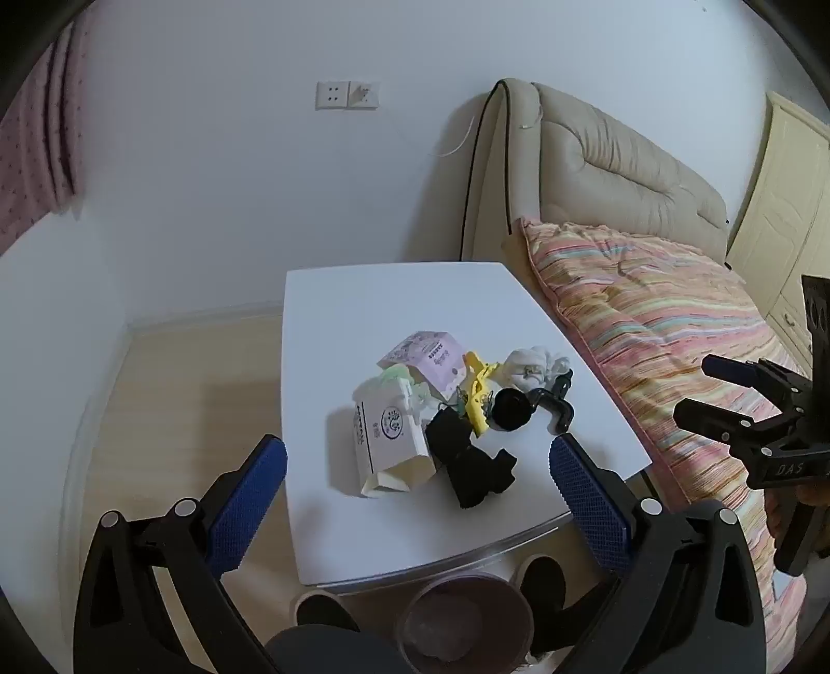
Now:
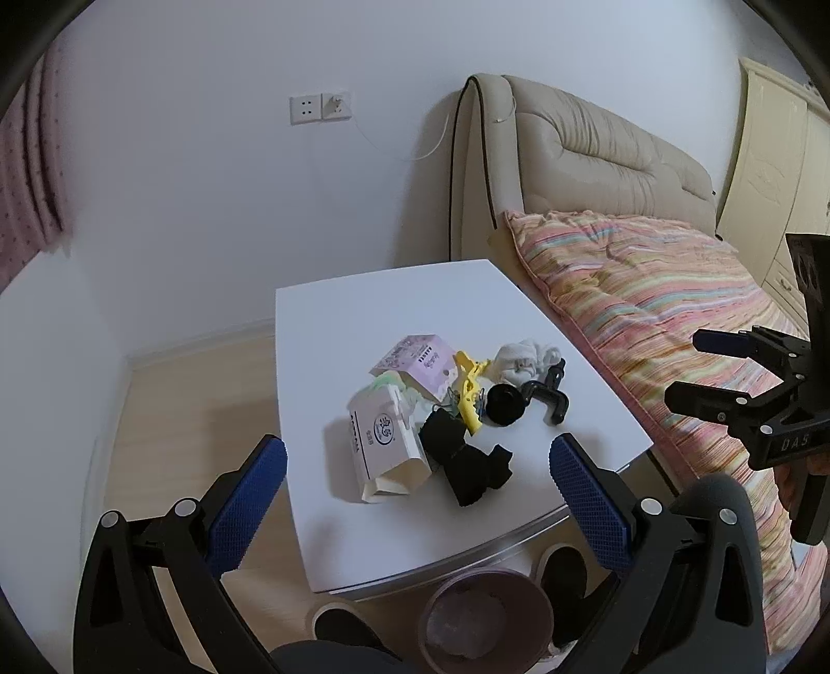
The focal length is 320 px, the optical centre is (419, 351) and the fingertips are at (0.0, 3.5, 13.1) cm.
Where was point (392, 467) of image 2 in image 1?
[398, 463]
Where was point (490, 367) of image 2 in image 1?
[500, 371]
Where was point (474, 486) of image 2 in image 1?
[477, 489]
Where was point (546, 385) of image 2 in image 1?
[553, 394]
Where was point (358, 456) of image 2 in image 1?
[362, 448]
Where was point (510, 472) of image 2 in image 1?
[513, 477]
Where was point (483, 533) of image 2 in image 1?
[481, 537]
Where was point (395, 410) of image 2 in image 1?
[406, 404]
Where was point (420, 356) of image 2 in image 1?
[430, 352]
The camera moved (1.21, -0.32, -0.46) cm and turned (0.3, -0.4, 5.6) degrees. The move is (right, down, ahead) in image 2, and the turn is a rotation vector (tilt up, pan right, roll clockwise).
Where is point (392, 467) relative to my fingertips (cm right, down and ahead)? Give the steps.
Same point in image 1: (398, 463)
Lens distortion: small
Without the rotation = (398, 463) rotated by (-0.3, 0.4, -5.6) degrees = (411, 466)
Parallax in x = 411 - 392 = 19 px
Pixels from centre = 411 - 419 = -8 px
Depth = (focal length · move right - pixels from centre · move ahead) / parallax = (320 · 1.21 - (-8) · (-0.46)) / 19 = (387.2 - 3.68) / 19 = 383.52 / 19 = 20.2 cm
Right of the camera ≈ -1.8 cm
Down from the camera ≈ 7.7 cm
From the fingertips = (right, down, depth) - fingertips = (-1.8, 7.7, 20.2) - (0.0, 3.5, 13.1) = (-1.8, 4.2, 7.1) cm
Between the fingers? no
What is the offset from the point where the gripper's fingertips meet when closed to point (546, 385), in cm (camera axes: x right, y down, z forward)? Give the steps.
Same point in image 1: (553, 394)
Lens distortion: too large to triangulate
Depth ≈ 30.6 cm
Right of the camera ≈ 12.9 cm
Down from the camera ≈ 3.5 cm
From the fingertips = (right, down, depth) - fingertips = (12.9, 3.5, 30.6) - (0.0, 3.5, 13.1) = (12.9, 0.0, 17.5) cm
Between the fingers? no
